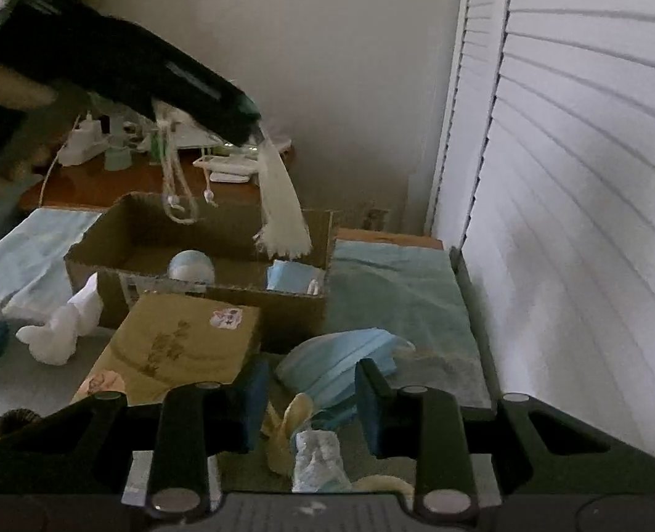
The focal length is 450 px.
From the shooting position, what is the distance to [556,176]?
11.92 inches

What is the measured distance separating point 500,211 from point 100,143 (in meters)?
0.846

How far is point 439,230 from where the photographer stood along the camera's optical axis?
95.4cm

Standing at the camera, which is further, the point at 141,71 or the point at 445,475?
the point at 141,71

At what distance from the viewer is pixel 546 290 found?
305 mm

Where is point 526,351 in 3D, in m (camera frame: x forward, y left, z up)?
(0.326, -0.153, -0.065)

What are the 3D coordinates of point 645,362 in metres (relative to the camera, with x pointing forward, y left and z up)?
(0.174, -0.149, -0.045)

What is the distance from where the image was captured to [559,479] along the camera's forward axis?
0.059 m

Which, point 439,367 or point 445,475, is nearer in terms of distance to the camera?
point 445,475

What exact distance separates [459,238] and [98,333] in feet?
1.441

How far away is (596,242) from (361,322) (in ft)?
0.739

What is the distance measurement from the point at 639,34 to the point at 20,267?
59.9cm

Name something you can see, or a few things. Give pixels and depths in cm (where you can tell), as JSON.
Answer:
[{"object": "white sock", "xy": [61, 328], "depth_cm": 32.1}, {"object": "open cardboard box", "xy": [206, 240]}, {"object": "crumpled plastic wrapper", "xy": [320, 457], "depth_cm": 23.7}]

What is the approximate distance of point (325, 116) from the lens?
1012 millimetres

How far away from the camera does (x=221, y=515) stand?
0.172ft

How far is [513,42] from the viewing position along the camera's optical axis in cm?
40.8

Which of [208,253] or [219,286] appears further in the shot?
[208,253]

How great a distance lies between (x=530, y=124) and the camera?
0.364 metres
